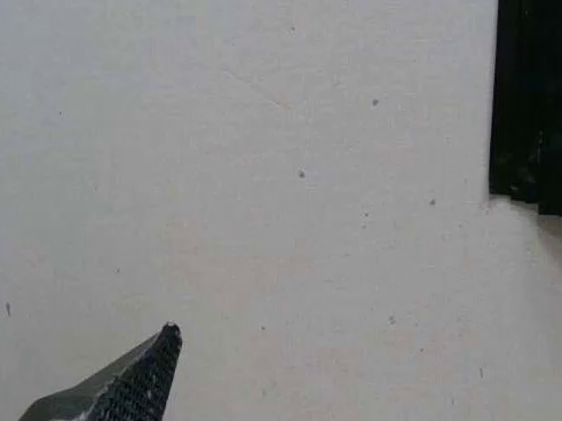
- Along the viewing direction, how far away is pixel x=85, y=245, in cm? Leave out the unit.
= 50.8
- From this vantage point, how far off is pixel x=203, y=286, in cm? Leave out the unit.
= 49.5
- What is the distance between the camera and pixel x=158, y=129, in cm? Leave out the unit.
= 48.8
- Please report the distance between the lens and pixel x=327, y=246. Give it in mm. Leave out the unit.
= 474
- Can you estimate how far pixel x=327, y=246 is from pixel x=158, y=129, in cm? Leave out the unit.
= 15.8
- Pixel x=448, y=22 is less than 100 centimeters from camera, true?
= yes
